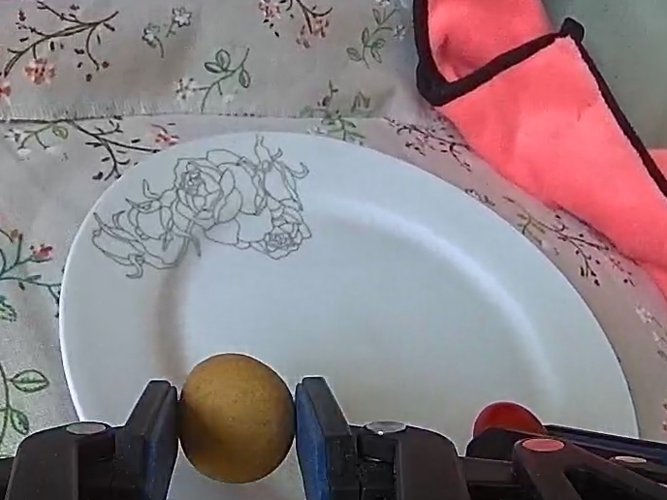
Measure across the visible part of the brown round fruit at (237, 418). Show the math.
Actual span ≈ 2.7 cm
Edge pixels: (237, 354), (237, 483)
Apparent span = 483 − 354 = 129 px
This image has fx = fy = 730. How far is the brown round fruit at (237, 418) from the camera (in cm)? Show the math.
Depth = focal length × actual span ÷ apparent span = 730 × 2.7 ÷ 129 = 15.3 cm
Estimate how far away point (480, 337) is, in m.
0.253
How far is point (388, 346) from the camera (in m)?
0.237
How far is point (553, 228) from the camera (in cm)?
33.4
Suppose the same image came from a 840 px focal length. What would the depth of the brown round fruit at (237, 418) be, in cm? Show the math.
Depth = focal length × actual span ÷ apparent span = 840 × 2.7 ÷ 129 = 17.6 cm
